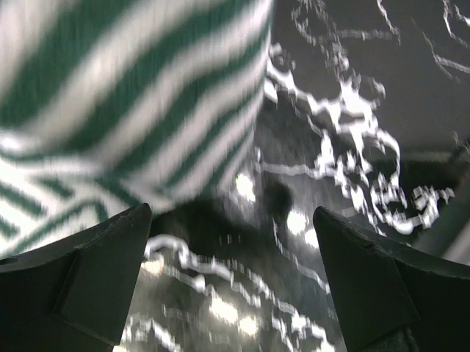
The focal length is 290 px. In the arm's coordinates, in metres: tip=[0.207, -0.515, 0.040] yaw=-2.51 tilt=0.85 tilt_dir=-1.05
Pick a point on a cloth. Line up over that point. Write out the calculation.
Cloth: at (131, 98)
Spot straight below the gripper: (227, 209)
Error right in the picture ≈ -0.056 m
Error up in the picture ≈ 0.064 m
Picture right, in the arm's axes = (cos(yaw), sin(yaw)) = (cos(-2.51), sin(-2.51)) = (-0.807, -0.590)
Picture up, in the arm's axes = (-sin(yaw), cos(yaw)) = (0.590, -0.807)
Move = error right × picture right + error up × picture up = -0.056 × (-0.807, -0.590) + 0.064 × (0.590, -0.807) = (0.083, -0.019) m
New position = tip + move = (0.207, -0.515) + (0.083, -0.019) = (0.290, -0.534) m
Distance to move = √(0.083² + (-0.019)²) = 0.085 m
Lined up already (within 0.02 m)? 0.085 ≥ 0.02, so no
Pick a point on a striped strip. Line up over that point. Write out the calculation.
Striped strip: at (149, 20)
Spot straight below the gripper: (227, 209)
Error right in the picture ≈ -0.046 m
Error up in the picture ≈ 0.108 m
Picture right, in the arm's axes = (cos(yaw), sin(yaw)) = (cos(-2.51), sin(-2.51)) = (-0.807, -0.590)
Picture up, in the arm's axes = (-sin(yaw), cos(yaw)) = (0.590, -0.807)
Move = error right × picture right + error up × picture up = -0.046 × (-0.807, -0.590) + 0.108 × (0.590, -0.807) = (0.101, -0.060) m
New position = tip + move = (0.207, -0.515) + (0.101, -0.060) = (0.308, -0.575) m
Distance to move = √(0.101² + (-0.060)²) = 0.117 m
Lined up already (within 0.02 m)? 0.117 ≥ 0.02, so no
